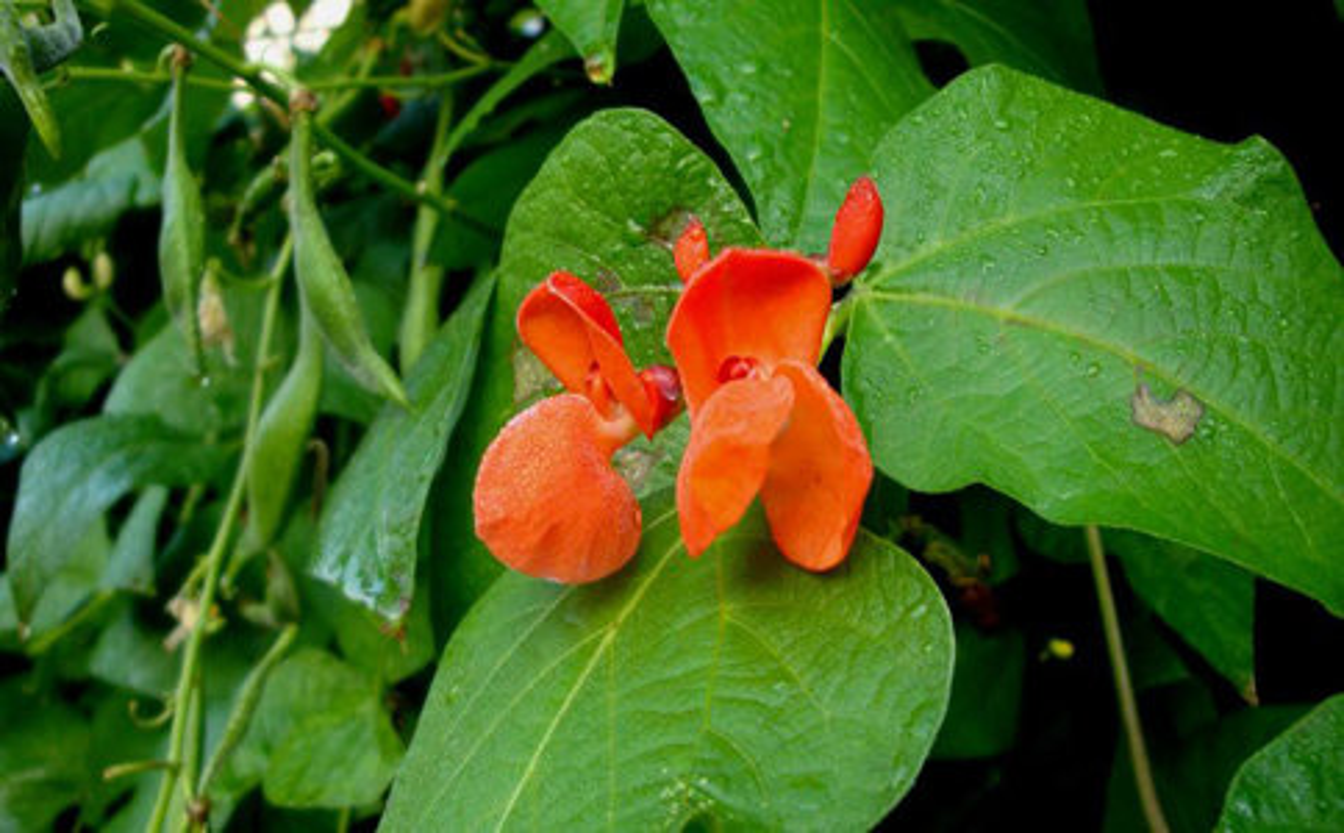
### Which is farther out, the orange-red petal at <817, 473> or the green bean pod at <181, 226>?
the green bean pod

### How far into the scene is the scarlet runner bean flower at <770, 390>, counting from the camera?
about 183 mm

### what's the real distance the flower cluster at <720, 392> to the orange-red petal at <817, 473>
about 14 mm

### What's the depth to the flower cluster at <720, 392>?
about 185 mm

### Is point <1142, 381> nearer the camera than point <631, 220>, or is it the reverse?
point <1142, 381>

### So how far is the scarlet runner bean flower at <770, 390> from the green bean pod at <181, 226>?
about 114 mm

